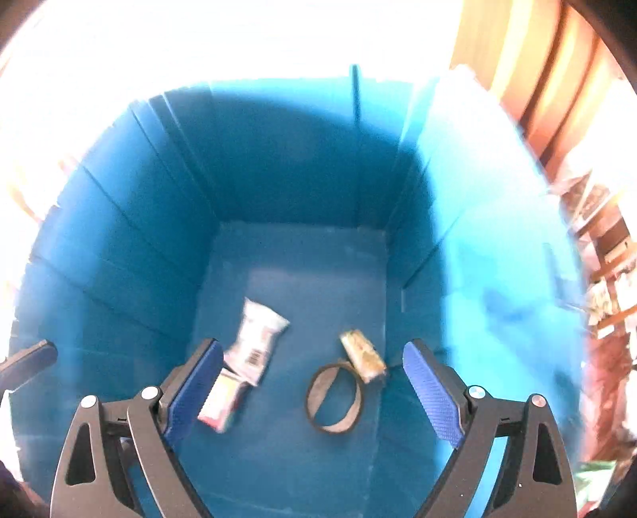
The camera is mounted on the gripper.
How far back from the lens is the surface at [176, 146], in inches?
10.7 in.
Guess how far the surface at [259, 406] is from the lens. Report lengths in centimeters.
32.0 cm.
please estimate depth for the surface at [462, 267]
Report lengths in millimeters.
166 mm.
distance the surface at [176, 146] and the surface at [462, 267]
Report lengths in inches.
14.5 in.
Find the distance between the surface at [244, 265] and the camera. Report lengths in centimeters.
41.0 cm.
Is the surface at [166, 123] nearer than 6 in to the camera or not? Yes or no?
No.
